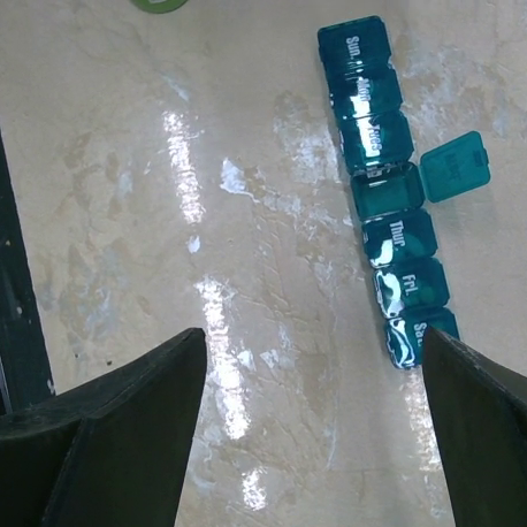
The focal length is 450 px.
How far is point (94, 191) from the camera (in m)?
0.28
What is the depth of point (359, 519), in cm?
27.3
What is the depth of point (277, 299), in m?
0.28
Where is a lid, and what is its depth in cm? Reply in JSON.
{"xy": [455, 169], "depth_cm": 23.9}
